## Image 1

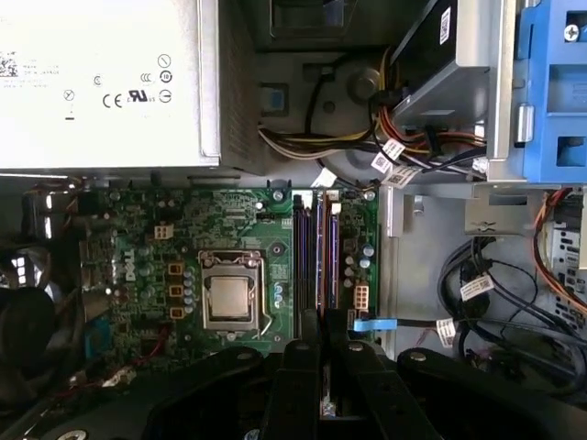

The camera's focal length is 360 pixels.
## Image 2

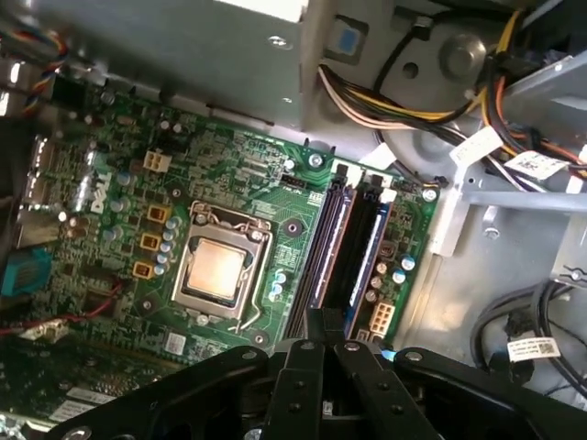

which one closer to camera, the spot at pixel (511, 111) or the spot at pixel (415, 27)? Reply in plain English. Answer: Looks like the spot at pixel (511, 111).
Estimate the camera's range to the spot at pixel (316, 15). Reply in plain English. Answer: Approximately 10.2cm.
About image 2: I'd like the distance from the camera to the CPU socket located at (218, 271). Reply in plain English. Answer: I'd say 22.4cm.
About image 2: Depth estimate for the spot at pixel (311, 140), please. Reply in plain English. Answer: The spot at pixel (311, 140) sits about 22.8cm away.
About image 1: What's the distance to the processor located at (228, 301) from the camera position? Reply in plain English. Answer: About 29.4cm from the camera.
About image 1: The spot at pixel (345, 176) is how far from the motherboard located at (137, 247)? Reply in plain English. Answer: Somewhere around 18.0cm.
